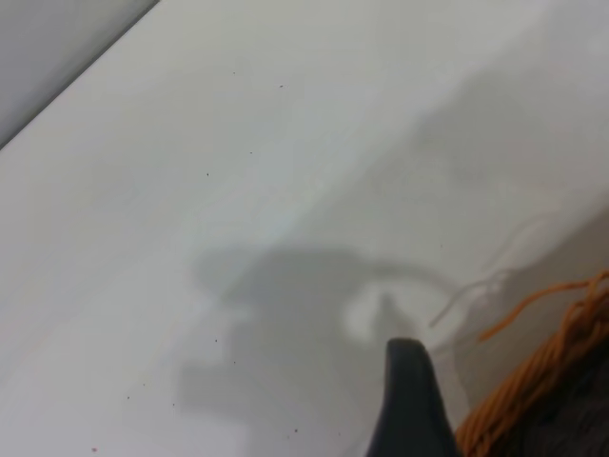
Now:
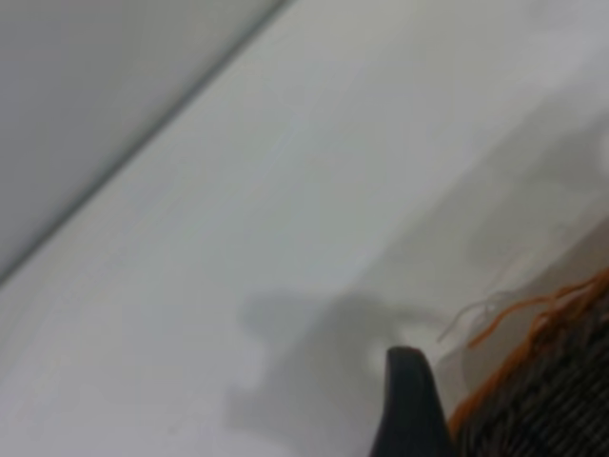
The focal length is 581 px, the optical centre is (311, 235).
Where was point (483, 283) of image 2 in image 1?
[486, 258]
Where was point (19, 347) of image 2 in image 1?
out of view
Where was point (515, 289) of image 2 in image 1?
[522, 266]
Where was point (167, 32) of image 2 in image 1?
out of view
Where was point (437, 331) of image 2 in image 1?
[430, 316]
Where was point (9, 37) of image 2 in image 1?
out of view
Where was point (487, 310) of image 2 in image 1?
[490, 291]
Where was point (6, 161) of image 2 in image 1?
out of view
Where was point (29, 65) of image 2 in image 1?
out of view
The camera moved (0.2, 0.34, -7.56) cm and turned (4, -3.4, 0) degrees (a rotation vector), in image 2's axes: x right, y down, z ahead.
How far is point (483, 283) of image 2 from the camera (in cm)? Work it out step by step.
Same point in image 1: (486, 258)
Lens distortion: small
Without the rotation = (486, 258) rotated by (-4, 3.4, 0) degrees = (525, 300)
Parallax in x = 525 - 483 = 42 px
Pixels from centre = 525 - 311 = 214 px
Depth = (focal length × move right - pixels from centre × move ahead) / parallax = (581 × 0.2 - 214 × (-7.56)) / 42 = (116.2 - (-1617.84)) / 42 = 1734.04 / 42 = 41.3 cm
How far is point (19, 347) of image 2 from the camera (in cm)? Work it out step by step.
Same point in image 1: out of view, so can't triangulate
Estimated depth ≈ 43.7 cm
